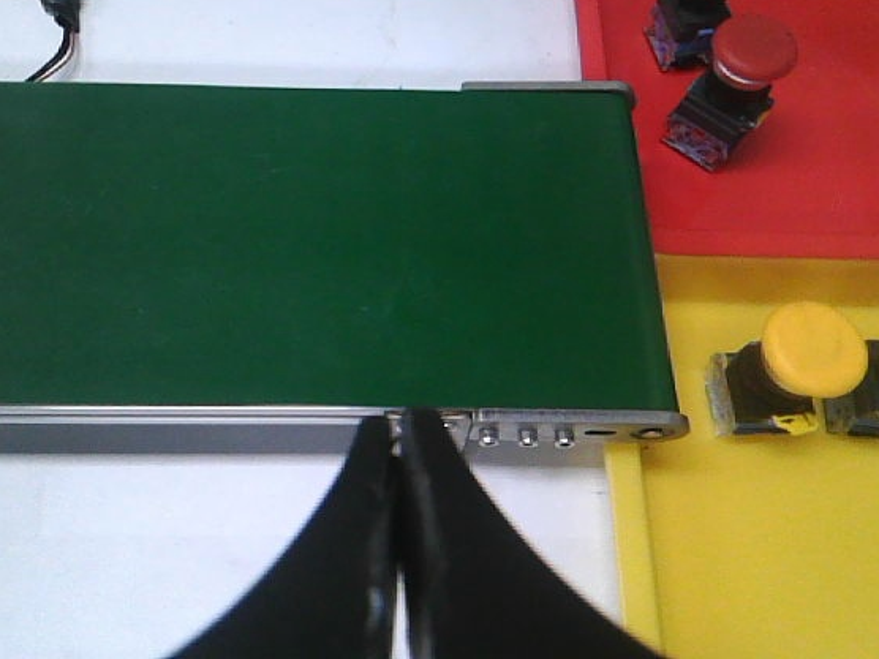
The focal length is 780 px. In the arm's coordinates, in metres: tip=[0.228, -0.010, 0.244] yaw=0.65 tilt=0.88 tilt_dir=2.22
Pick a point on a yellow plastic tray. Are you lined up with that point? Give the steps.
Yellow plastic tray: at (761, 544)
Where the gripper would land, going straight down: (418, 622)
Offset right in the picture ≈ 0.147 m
Offset up in the picture ≈ 0.029 m
Picture right, in the arm's axes = (cos(yaw), sin(yaw)) = (cos(0.65), sin(0.65)) = (0.796, 0.605)
Picture up, in the arm's axes = (-sin(yaw), cos(yaw)) = (-0.605, 0.796)
Move = offset right × picture right + offset up × picture up = 0.147 × (0.796, 0.605) + 0.029 × (-0.605, 0.796) = (0.099, 0.112) m
Target = tip + move = (0.228, -0.010) + (0.099, 0.112) = (0.327, 0.102) m
Distance to move = √(0.099² + 0.112²) = 0.149 m
Lined up (within 0.02 m)? 0.149 ≥ 0.02, so no
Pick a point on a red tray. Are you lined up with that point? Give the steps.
Red tray: at (814, 185)
Where the gripper would land, going straight down: (418, 622)
Offset right in the picture ≈ 0.216 m
Offset up in the picture ≈ 0.209 m
Picture right, in the arm's axes = (cos(yaw), sin(yaw)) = (cos(0.65), sin(0.65)) = (0.796, 0.605)
Picture up, in the arm's axes = (-sin(yaw), cos(yaw)) = (-0.605, 0.796)
Move = offset right × picture right + offset up × picture up = 0.216 × (0.796, 0.605) + 0.209 × (-0.605, 0.796) = (0.045, 0.297) m
Target = tip + move = (0.228, -0.010) + (0.045, 0.297) = (0.273, 0.287) m
Distance to move = √(0.045² + 0.297²) = 0.300 m
Lined up (within 0.02 m)? 0.300 ≥ 0.02, so no
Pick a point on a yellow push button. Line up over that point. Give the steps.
Yellow push button: at (814, 350)
Where the gripper would land, going straight down: (418, 622)
Offset right in the picture ≈ 0.152 m
Offset up in the picture ≈ 0.086 m
Picture right, in the arm's axes = (cos(yaw), sin(yaw)) = (cos(0.65), sin(0.65)) = (0.796, 0.605)
Picture up, in the arm's axes = (-sin(yaw), cos(yaw)) = (-0.605, 0.796)
Move = offset right × picture right + offset up × picture up = 0.152 × (0.796, 0.605) + 0.086 × (-0.605, 0.796) = (0.069, 0.160) m
Target = tip + move = (0.228, -0.010) + (0.069, 0.160) = (0.297, 0.150) m
Distance to move = √(0.069² + 0.160²) = 0.174 m
Lined up to begin with (within 0.02 m)? 0.174 ≥ 0.02, so no
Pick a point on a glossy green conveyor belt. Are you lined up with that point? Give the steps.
Glossy green conveyor belt: at (111, 244)
Where the gripper would land, going straight down: (418, 622)
Offset right in the picture ≈ -0.120 m
Offset up in the picture ≈ 0.134 m
Picture right, in the arm's axes = (cos(yaw), sin(yaw)) = (cos(0.65), sin(0.65)) = (0.796, 0.605)
Picture up, in the arm's axes = (-sin(yaw), cos(yaw)) = (-0.605, 0.796)
Move = offset right × picture right + offset up × picture up = -0.120 × (0.796, 0.605) + 0.134 × (-0.605, 0.796) = (-0.177, 0.034) m
Target = tip + move = (0.228, -0.010) + (-0.177, 0.034) = (0.051, 0.024) m
Distance to move = √((-0.177)² + 0.034²) = 0.180 m
Lined up (within 0.02 m)? 0.180 ≥ 0.02, so no
